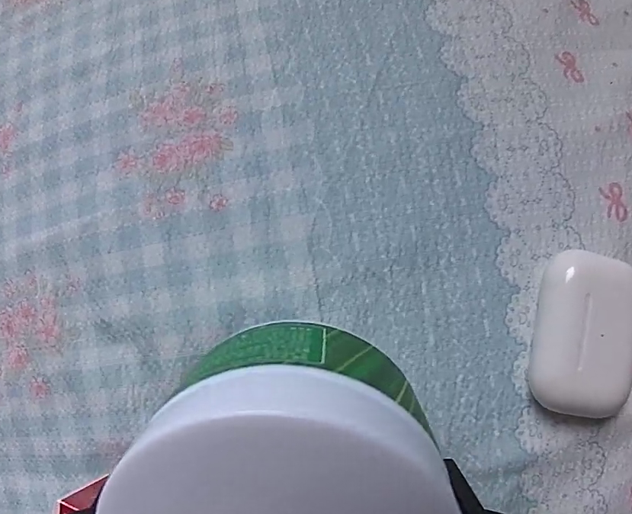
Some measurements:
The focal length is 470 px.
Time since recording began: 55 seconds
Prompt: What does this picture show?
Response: A green tub with a white lid and a small glossy white case sit on a pastel fabric with flowers, checks and a lace-like pattern.

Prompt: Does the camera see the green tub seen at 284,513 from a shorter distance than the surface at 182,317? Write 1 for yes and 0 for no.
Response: 1

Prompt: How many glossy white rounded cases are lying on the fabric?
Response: There is one glossy white rounded case.

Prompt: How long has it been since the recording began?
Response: It has been 55 seconds since the recording began.

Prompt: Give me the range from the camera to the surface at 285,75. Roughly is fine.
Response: 18 cm.

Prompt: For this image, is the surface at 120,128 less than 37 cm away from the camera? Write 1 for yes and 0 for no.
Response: 1

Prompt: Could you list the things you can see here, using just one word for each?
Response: Tub, case, fabric

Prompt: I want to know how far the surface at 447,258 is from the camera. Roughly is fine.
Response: 16 cm.

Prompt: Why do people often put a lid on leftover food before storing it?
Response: A lid helps keep the food fresh and stops it from spilling or drying out.

